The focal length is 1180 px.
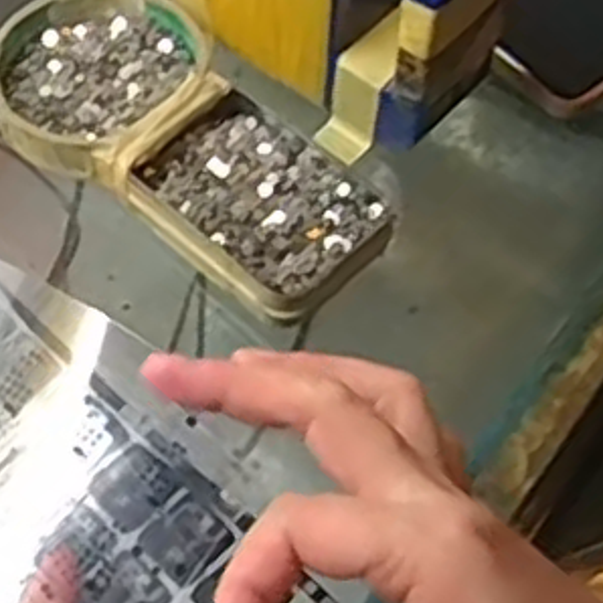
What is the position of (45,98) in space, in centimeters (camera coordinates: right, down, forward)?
(-10.0, -7.9, 45.5)

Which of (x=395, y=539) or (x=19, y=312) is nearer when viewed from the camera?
(x=395, y=539)

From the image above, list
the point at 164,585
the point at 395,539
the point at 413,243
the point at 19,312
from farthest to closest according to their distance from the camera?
the point at 413,243
the point at 19,312
the point at 164,585
the point at 395,539

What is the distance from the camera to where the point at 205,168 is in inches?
17.42

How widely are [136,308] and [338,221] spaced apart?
0.222 m

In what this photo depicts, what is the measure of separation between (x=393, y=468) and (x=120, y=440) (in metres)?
0.112

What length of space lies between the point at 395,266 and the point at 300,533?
0.355 meters

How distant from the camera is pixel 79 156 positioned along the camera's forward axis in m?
0.436

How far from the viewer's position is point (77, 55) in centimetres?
47.6

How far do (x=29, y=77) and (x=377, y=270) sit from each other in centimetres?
23.6

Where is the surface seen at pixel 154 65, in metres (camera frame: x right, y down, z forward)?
(-0.059, -0.094, 0.470)

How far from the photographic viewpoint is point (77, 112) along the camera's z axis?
0.454m

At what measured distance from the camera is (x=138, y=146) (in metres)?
0.430

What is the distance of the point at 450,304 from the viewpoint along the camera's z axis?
24.80 inches

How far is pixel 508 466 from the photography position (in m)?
0.394

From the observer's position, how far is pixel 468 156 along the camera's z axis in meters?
0.650

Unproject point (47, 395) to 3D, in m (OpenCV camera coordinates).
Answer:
(-0.085, 0.032, 0.389)

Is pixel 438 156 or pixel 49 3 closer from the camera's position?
pixel 49 3

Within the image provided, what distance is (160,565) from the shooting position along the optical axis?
360mm

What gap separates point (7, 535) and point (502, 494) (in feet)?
0.527

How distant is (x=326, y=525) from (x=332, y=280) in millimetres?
136

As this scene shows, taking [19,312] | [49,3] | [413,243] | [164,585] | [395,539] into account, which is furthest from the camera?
[413,243]

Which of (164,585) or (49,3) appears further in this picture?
(49,3)
